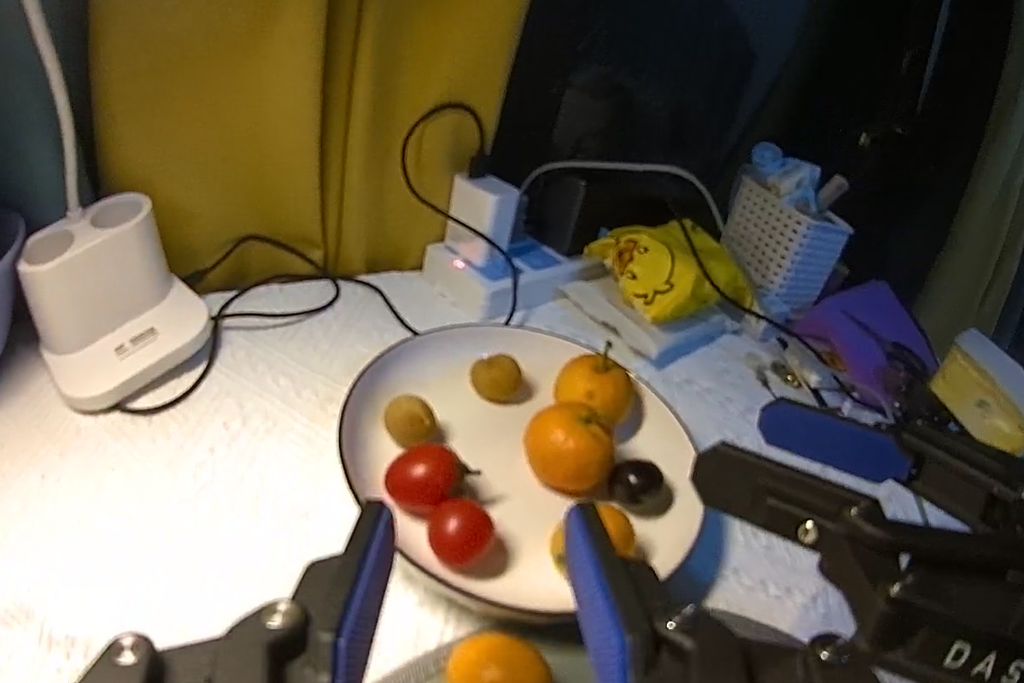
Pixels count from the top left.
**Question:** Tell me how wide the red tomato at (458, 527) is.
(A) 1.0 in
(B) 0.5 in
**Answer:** (A) 1.0 in

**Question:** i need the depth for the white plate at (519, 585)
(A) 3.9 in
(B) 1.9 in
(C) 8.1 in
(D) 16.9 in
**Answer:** (C) 8.1 in

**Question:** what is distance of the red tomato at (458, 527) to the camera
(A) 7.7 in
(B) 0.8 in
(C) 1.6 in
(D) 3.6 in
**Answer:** (A) 7.7 in

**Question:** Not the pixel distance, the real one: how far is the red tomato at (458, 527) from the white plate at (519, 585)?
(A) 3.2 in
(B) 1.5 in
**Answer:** (B) 1.5 in

